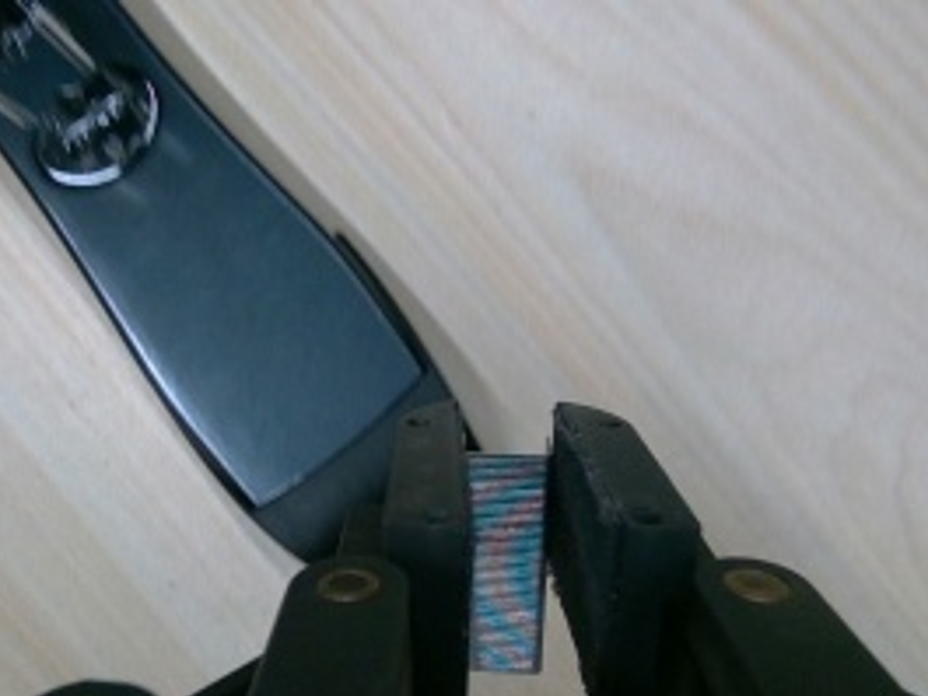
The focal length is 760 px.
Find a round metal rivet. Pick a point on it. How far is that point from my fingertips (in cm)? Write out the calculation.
Where the fingertips would meet: pixel (499, 477), depth ≈ 11.2 cm
Round metal rivet: pixel (99, 131), depth ≈ 15.4 cm
Ahead = object depth − fingertip depth = 15.4 − 11.2 = 4.2 cm
Right of the fingertips ≈ -7.8 cm
Down from the fingertips ≈ -6.8 cm
Distance = √(ahead² + right² + down²) = √(4.2² + (-7.8)² + (-6.8)²) = 11.2 cm
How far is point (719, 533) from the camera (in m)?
0.16
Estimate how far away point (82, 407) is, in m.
0.17
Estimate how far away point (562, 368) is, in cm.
16.3
